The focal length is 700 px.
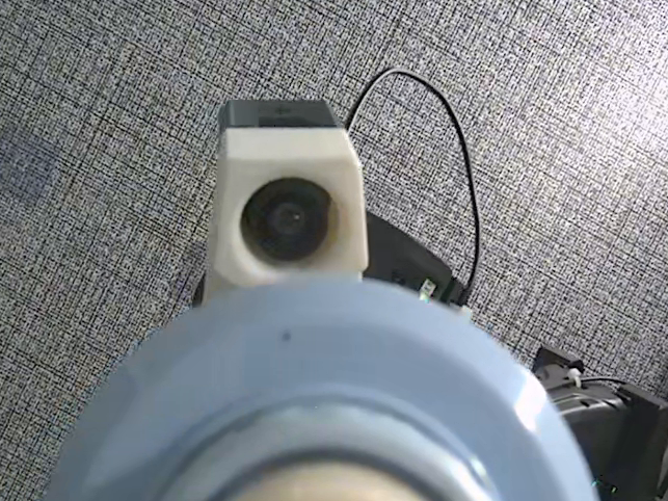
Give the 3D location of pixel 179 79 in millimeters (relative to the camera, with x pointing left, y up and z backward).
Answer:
(161, 163, -725)

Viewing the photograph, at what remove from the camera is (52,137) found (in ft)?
2.355

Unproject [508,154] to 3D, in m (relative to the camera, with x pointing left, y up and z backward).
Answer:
(-0.179, 0.090, -0.738)

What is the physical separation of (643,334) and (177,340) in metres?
0.752

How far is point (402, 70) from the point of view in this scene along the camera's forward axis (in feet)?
2.413

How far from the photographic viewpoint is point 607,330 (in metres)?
0.738

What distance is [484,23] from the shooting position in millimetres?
738

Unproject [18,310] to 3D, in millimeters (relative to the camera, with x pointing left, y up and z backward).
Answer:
(332, -61, -712)

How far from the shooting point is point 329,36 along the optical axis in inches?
28.85

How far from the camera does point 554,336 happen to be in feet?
2.418

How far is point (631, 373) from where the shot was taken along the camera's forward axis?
2.423 feet

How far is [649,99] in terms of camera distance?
74.2 cm

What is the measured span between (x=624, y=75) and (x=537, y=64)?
89 mm

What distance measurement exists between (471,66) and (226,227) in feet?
2.069

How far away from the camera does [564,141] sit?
2.427ft
